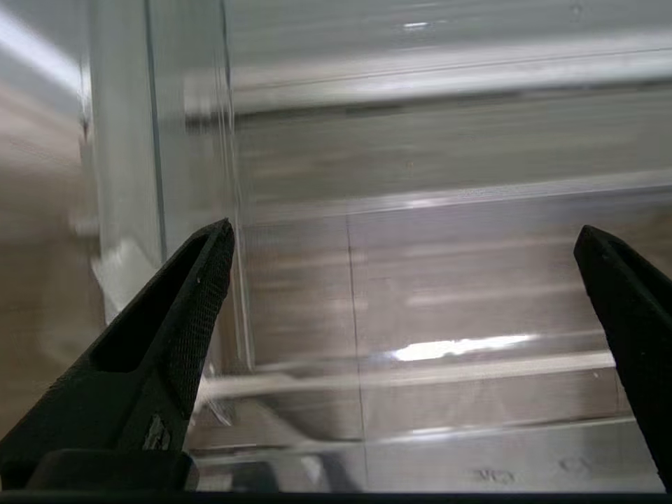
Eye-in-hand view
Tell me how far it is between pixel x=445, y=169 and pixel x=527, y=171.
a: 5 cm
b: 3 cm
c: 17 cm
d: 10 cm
a
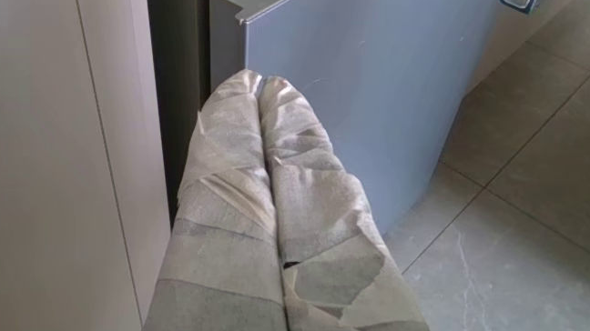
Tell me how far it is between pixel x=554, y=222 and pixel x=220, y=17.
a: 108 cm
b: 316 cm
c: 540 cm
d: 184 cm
a
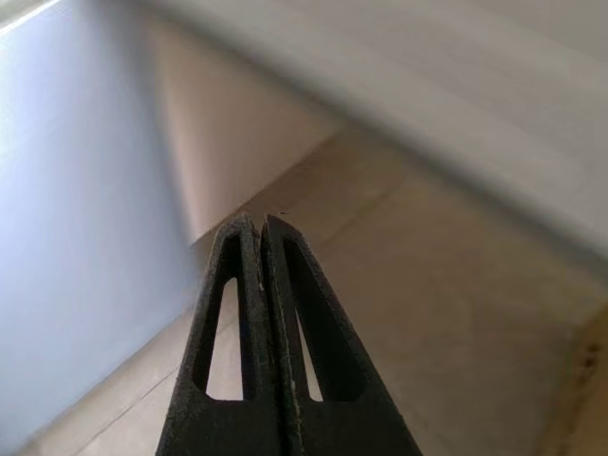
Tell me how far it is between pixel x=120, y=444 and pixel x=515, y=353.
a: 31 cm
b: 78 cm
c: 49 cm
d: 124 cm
b
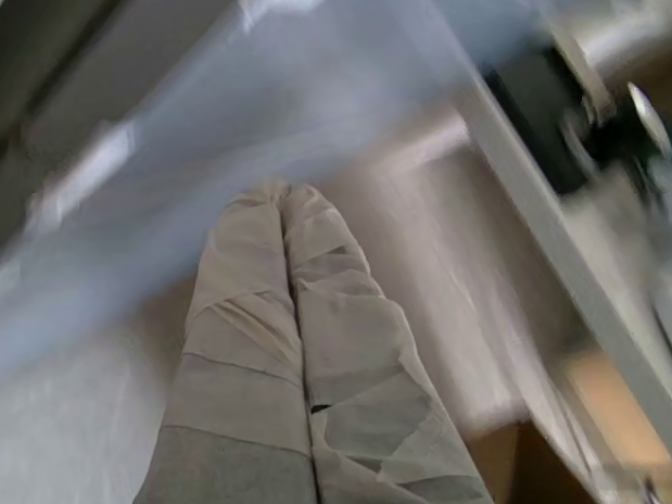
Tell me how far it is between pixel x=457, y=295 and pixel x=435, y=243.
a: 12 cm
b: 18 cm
b
